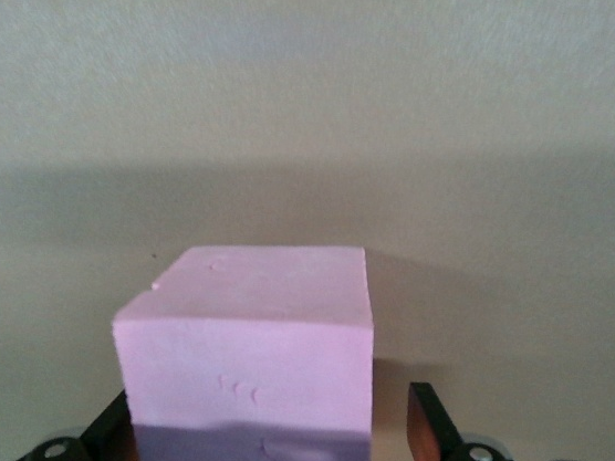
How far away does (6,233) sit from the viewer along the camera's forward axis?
16.4 cm

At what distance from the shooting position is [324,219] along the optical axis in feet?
0.48

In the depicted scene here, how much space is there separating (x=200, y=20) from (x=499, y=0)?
8.8cm

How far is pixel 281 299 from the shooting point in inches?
4.23

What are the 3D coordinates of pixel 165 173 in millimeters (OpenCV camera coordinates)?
(-49, -20, 149)

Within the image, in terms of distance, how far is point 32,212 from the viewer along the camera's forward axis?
16.0 cm

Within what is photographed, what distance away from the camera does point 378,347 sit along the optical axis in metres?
0.16

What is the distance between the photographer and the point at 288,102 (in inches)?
5.38

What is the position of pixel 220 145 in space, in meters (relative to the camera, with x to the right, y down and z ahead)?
(-0.029, -0.028, 0.143)

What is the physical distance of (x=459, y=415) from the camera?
6.39 inches

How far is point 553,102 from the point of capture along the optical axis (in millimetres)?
128

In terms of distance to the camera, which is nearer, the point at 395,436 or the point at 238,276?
the point at 238,276

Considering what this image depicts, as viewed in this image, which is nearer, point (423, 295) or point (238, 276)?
point (238, 276)

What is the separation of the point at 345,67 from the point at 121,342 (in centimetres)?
9.9

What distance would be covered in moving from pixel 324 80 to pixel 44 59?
0.307 feet

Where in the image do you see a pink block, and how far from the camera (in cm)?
[251,348], 9.7 cm

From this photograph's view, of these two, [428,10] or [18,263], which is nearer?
[428,10]

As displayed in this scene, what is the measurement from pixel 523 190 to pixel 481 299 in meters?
0.04
